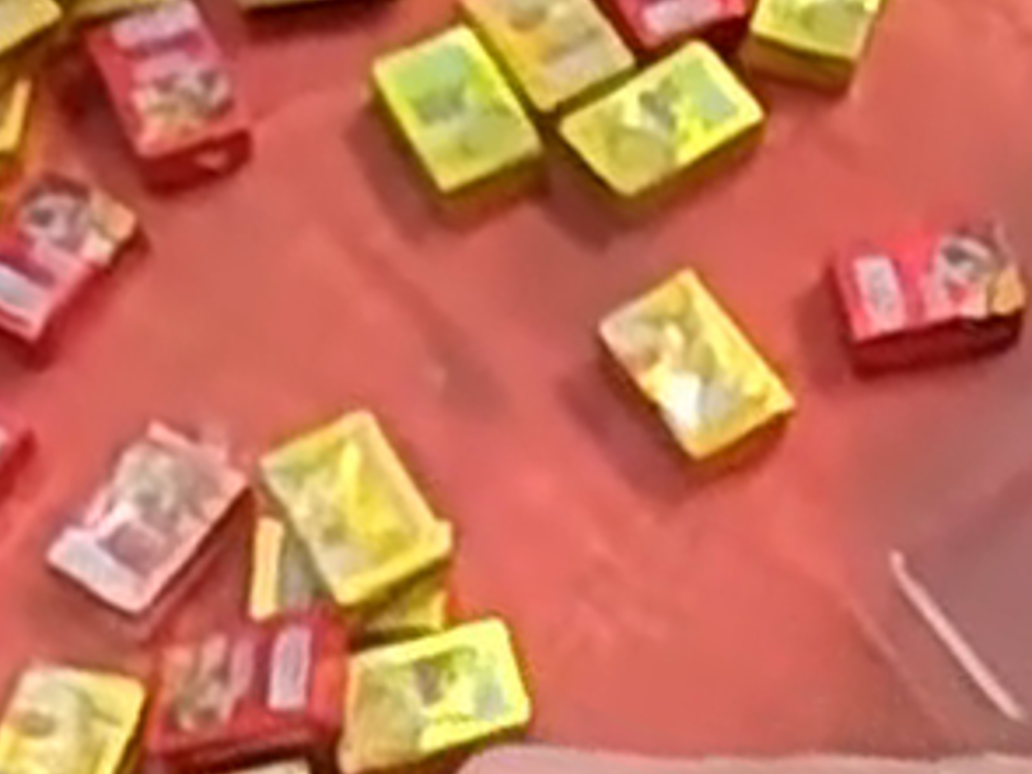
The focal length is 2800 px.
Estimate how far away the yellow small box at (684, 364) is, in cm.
38.5
